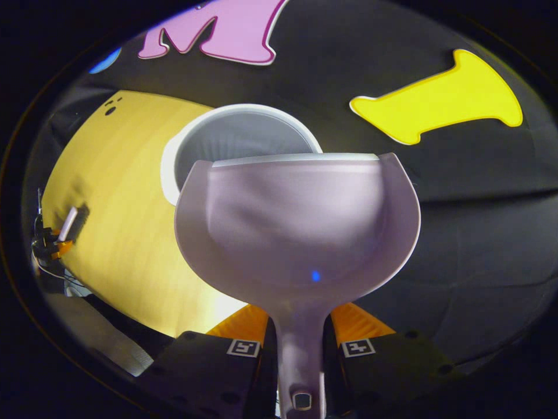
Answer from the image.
Query: The lilac dustpan located at (299, 222) is how far from the camera?
Result: I'd estimate 15.2 cm.
